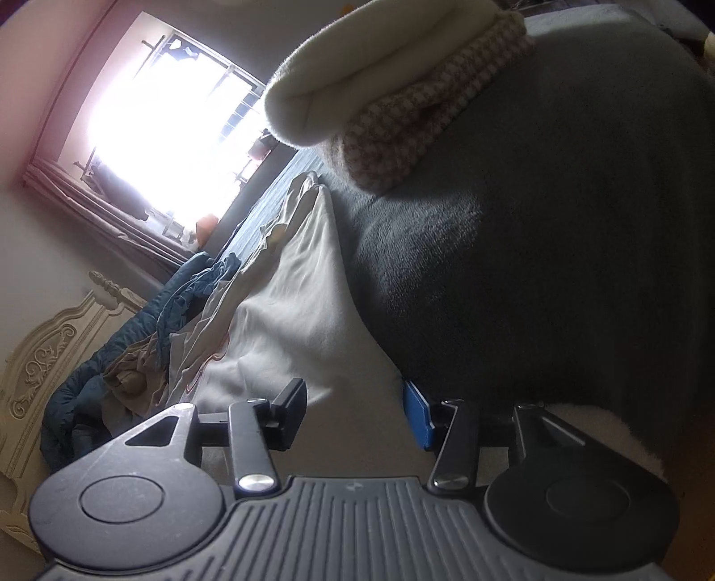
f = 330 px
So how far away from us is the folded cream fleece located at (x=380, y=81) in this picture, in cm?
21.8 cm.

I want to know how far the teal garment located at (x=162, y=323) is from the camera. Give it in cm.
73.0 cm.

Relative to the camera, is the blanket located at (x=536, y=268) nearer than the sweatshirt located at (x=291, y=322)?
Yes.

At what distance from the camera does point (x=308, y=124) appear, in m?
0.232 m.

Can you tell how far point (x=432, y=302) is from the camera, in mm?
167 mm.

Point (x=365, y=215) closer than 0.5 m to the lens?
Yes.

